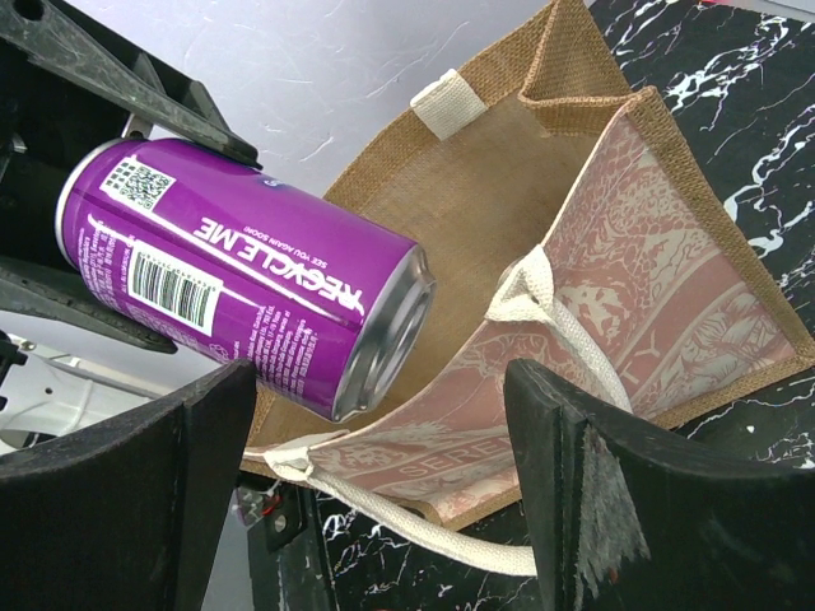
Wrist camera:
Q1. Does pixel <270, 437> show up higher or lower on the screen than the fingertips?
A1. In the shot, pixel <270, 437> appears lower than the fingertips.

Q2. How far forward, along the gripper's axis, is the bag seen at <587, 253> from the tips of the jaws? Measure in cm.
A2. The bag seen at <587, 253>: 8.1 cm.

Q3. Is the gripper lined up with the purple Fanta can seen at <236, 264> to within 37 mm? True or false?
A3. False

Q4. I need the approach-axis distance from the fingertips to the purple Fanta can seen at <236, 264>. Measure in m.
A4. 0.020 m in the pointing direction.

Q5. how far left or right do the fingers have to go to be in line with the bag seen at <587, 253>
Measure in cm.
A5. Probably 9.1 cm to the right.

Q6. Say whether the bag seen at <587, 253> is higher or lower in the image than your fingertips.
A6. The bag seen at <587, 253> is higher in the image.

